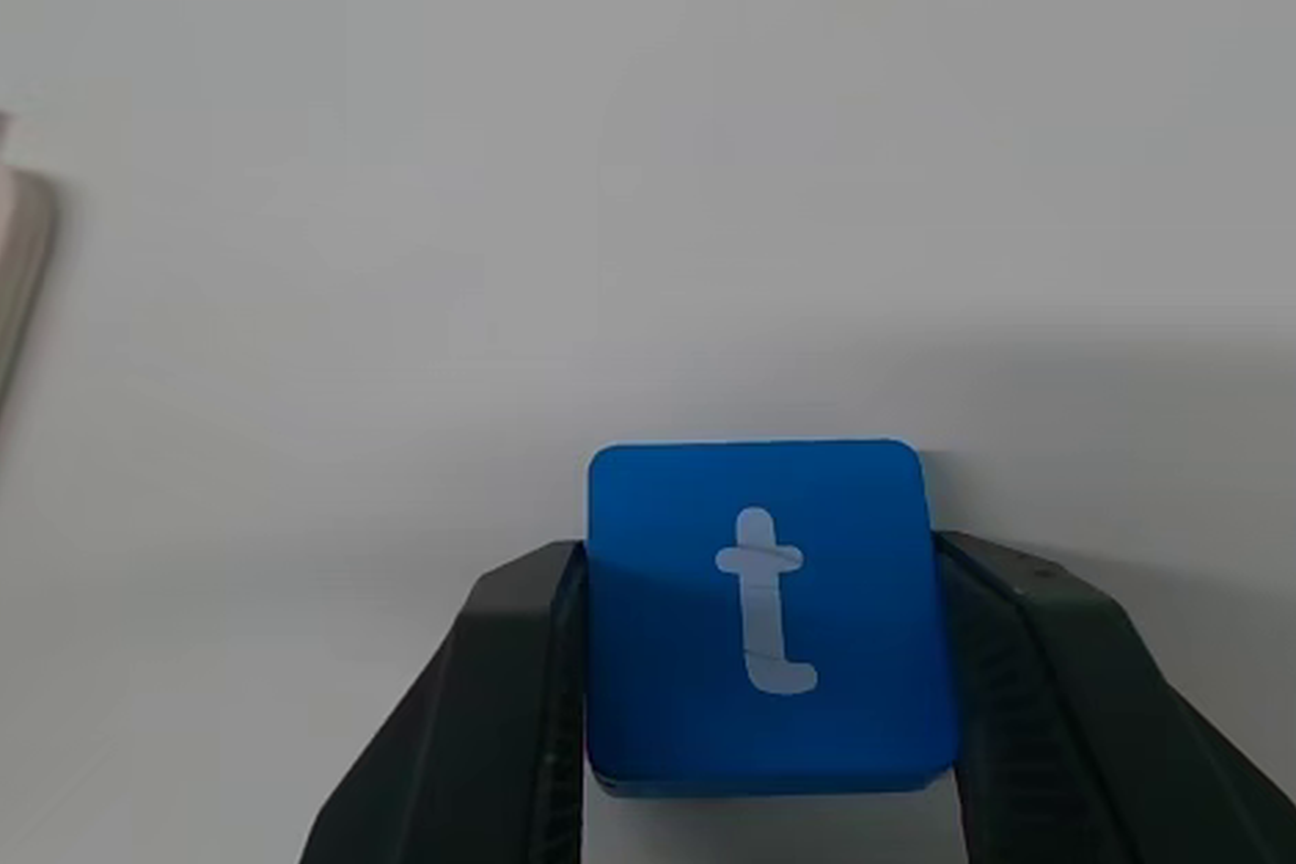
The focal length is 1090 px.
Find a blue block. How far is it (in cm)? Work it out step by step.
Location: (766, 645)
Endpoints: (765, 445), (773, 792)
Size in pixels = sqrt((773 - 765)**2 + (792 - 445)**2) = 347 px
Physical size ~ 3.1 cm
Depth = focal length * physical size / size in pixels = 1090 * 3.1 / 347 = 9.7 cm
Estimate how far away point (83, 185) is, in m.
0.142
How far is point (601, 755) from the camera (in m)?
0.091
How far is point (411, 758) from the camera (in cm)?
6.8
